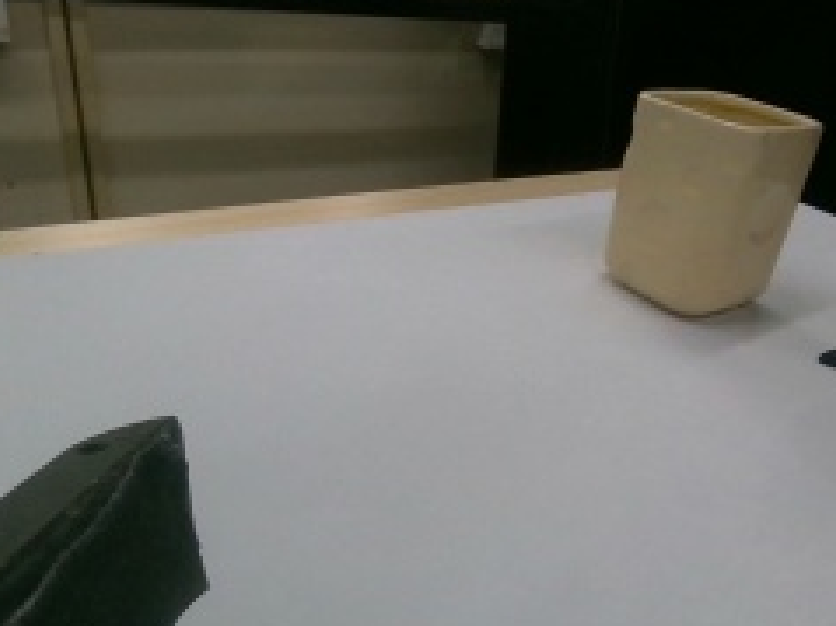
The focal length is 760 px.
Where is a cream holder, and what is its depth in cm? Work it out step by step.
Pixel: (704, 197)
Opposite edges: (621, 179), (789, 229)
Size in pixels = √((789 − 621)² + (229 − 179)²) = 175 px
Real size ≈ 9.8 cm
Distance = focal length × real size / size in pixels = 760 × 9.8 / 175 = 42.6 cm
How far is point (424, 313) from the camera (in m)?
0.401
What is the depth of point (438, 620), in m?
0.227
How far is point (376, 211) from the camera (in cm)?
57.0
